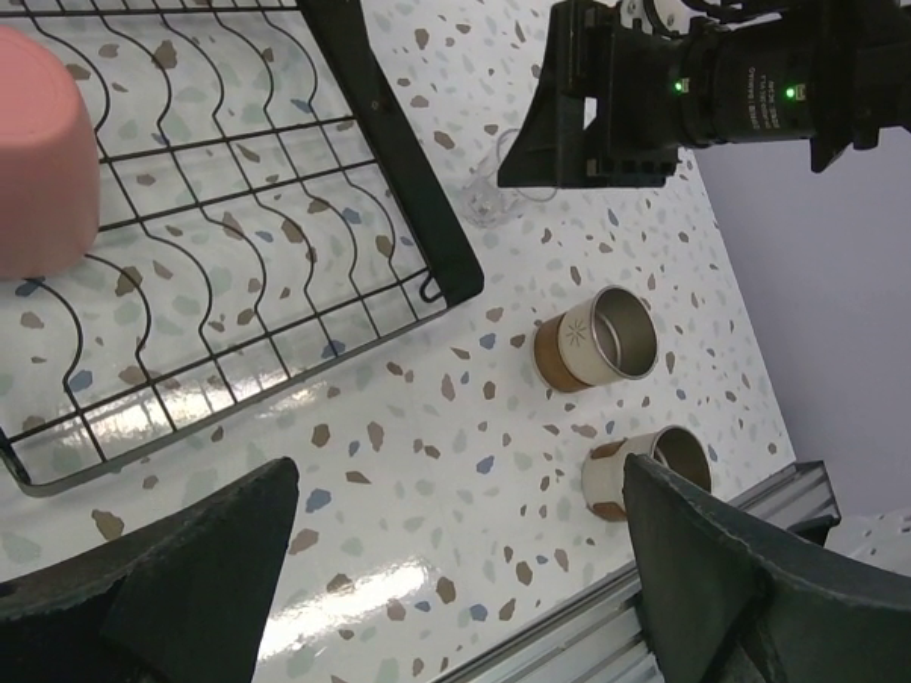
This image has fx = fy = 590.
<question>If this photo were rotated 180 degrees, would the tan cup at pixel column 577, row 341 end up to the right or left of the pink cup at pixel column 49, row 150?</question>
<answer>left</answer>
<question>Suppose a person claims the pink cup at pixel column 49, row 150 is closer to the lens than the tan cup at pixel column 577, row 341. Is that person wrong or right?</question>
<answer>right</answer>
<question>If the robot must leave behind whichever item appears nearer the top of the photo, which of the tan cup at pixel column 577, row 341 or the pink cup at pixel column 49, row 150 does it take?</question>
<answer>the tan cup</answer>
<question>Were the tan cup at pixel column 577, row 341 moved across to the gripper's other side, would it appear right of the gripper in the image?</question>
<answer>no</answer>
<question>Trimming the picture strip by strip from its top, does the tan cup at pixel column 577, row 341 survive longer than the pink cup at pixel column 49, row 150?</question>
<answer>yes</answer>
